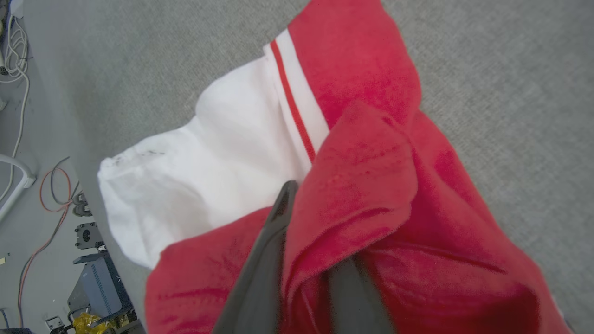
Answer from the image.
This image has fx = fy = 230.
[request] How far off is point (406, 37) from whoever took this picture? Use a full sentence.
[reply] From the viewpoint of this photo, point (406, 37) is 10.3 centimetres away.
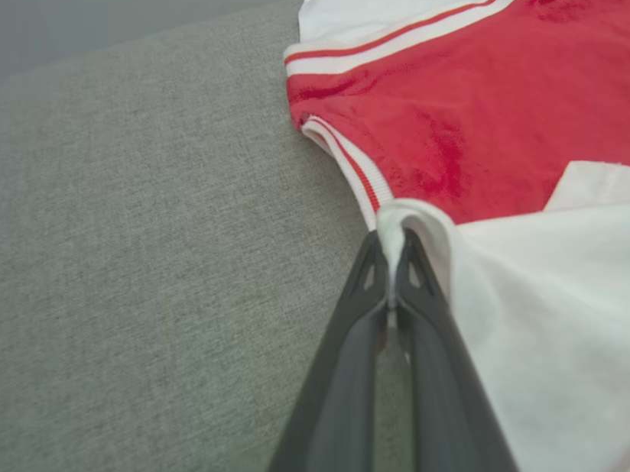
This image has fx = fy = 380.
[request] How far off is point (43, 463) from whoever took this picture? Use a full sentence.
[reply] From the viewpoint of this photo, point (43, 463) is 12.4 centimetres away.
